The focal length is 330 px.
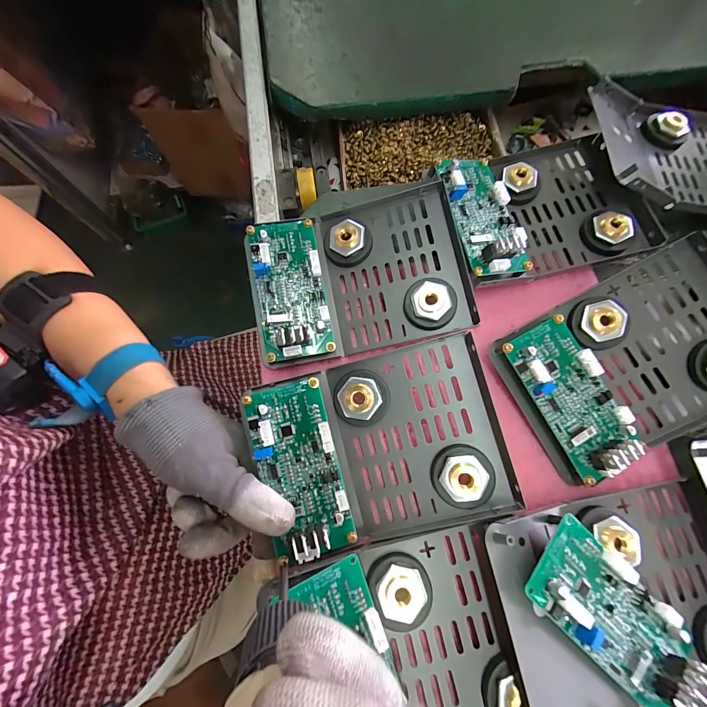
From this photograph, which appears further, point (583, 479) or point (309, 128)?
point (309, 128)

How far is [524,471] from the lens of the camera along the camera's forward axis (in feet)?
0.760

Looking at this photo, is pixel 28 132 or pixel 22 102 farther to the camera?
pixel 28 132

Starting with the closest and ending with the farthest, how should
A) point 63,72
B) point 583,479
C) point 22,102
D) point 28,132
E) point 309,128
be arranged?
point 583,479 → point 309,128 → point 22,102 → point 28,132 → point 63,72

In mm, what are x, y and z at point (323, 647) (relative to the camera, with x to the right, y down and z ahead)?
(-8, 76, 85)

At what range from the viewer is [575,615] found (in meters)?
0.171

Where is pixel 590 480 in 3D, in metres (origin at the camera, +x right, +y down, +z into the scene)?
(0.155, 0.083, 0.214)

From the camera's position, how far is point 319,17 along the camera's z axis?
0.348m

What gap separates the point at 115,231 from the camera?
3.337 ft

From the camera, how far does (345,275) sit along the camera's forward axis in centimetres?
26.3

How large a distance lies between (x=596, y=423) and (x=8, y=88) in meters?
1.164

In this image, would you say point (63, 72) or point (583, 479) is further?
point (63, 72)

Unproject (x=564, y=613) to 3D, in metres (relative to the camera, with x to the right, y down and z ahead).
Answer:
(0.111, 0.137, 0.172)

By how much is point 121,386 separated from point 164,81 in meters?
1.129

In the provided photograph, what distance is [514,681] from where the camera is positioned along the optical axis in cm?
17.9

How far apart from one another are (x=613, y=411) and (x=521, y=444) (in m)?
0.062

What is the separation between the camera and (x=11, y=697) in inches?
6.15

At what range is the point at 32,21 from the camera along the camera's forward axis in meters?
0.827

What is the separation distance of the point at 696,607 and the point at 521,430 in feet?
0.435

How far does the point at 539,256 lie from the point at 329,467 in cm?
23.5

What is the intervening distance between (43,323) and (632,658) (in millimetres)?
399

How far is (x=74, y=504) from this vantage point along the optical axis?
0.738 ft

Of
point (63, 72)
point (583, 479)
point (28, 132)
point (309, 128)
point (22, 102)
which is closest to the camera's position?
point (583, 479)
